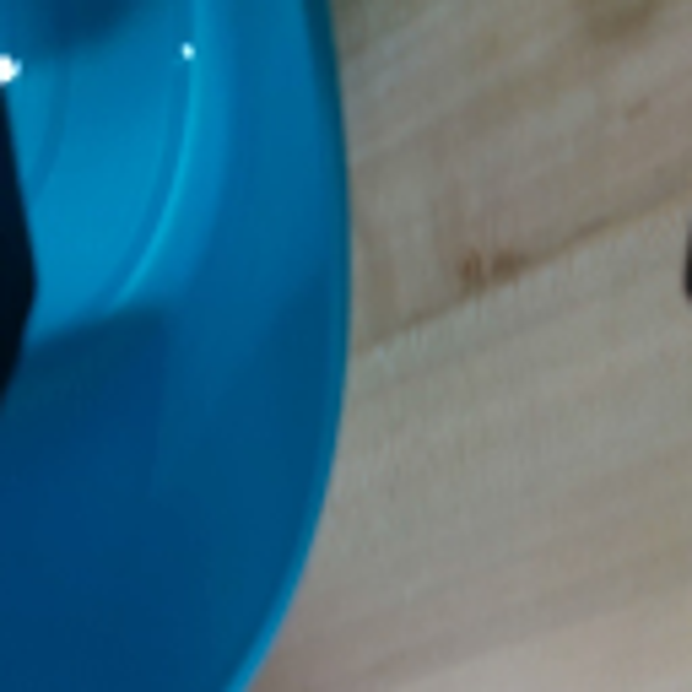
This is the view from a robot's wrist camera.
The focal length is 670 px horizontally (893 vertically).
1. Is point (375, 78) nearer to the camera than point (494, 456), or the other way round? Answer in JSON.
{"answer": "point (375, 78)"}
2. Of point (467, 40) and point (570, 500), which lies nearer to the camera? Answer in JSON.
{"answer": "point (467, 40)"}
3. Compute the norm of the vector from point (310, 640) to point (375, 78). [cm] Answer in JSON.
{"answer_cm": 8.5}
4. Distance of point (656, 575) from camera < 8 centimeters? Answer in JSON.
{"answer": false}
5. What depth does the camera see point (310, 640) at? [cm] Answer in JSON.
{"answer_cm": 13.2}
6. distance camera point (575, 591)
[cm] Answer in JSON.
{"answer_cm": 13.0}
